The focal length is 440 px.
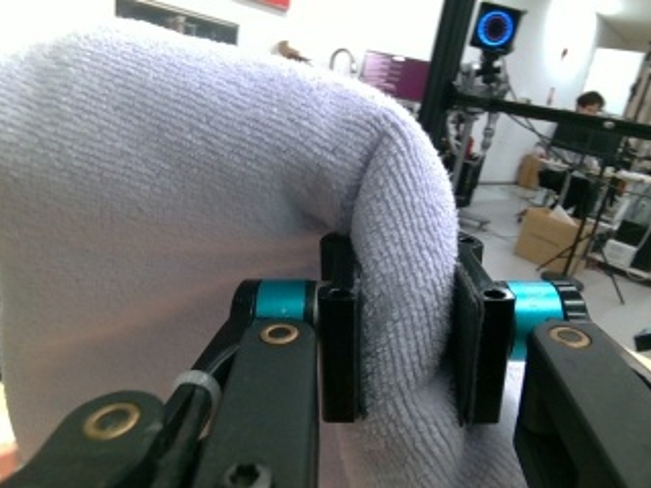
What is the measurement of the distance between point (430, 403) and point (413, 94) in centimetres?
396.8

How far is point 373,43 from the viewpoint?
3.738 m

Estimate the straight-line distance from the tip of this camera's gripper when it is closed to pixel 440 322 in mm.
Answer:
31

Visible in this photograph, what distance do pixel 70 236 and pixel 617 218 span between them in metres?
3.905

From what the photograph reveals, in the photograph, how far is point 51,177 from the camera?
10.9cm

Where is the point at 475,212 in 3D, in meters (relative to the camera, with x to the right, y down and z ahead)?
(1.444, -0.304, 4.171)

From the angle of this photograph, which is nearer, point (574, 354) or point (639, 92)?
point (574, 354)

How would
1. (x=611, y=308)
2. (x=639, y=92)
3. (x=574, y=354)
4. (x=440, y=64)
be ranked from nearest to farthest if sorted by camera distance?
(x=574, y=354), (x=440, y=64), (x=611, y=308), (x=639, y=92)

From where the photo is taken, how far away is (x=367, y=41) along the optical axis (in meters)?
3.710

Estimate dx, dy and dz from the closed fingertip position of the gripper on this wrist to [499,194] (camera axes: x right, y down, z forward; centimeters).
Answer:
(201.6, -59.0, 491.6)

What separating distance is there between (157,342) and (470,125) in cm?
405.2

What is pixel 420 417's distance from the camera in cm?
8.1

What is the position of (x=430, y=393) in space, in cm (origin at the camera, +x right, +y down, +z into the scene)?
(2.0, 2.8, 8.2)

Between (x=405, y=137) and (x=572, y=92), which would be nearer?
(x=405, y=137)

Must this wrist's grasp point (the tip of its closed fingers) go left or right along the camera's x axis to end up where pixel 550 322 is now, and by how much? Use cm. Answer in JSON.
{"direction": "right", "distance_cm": 2.0}

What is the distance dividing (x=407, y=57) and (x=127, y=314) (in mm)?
4016

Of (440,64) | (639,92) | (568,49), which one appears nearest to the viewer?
(440,64)

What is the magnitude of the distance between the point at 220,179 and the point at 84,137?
33mm

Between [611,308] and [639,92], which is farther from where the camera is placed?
[639,92]

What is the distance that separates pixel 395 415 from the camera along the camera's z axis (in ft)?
0.266

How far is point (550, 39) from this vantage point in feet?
13.493

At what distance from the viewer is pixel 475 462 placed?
0.081m

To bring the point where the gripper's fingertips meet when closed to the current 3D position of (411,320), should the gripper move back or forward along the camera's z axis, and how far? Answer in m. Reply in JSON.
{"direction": "back", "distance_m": 0.030}

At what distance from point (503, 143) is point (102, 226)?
5.307 meters

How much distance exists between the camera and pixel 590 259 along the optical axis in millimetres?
3206

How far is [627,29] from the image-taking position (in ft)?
13.599

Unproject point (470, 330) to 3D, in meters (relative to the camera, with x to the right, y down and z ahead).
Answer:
(0.026, 0.015, 0.077)
